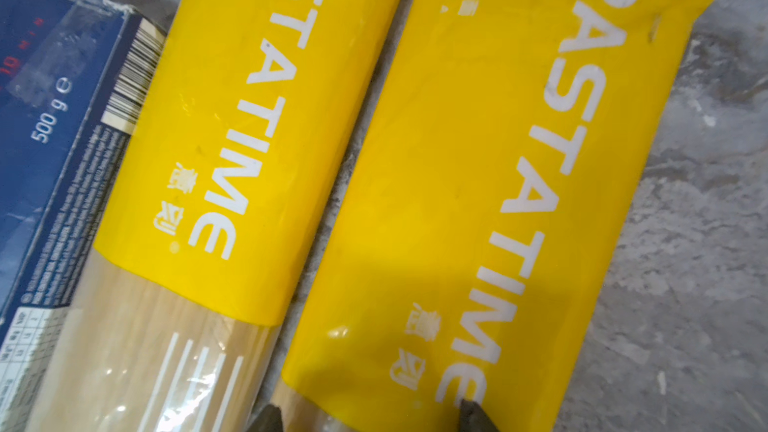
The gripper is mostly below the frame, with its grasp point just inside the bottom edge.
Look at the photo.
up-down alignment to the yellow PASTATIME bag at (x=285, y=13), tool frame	Up by 10.1 cm
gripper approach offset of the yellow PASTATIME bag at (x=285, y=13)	6.7 cm
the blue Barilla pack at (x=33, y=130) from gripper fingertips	14.9 cm
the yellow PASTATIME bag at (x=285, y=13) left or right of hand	Left
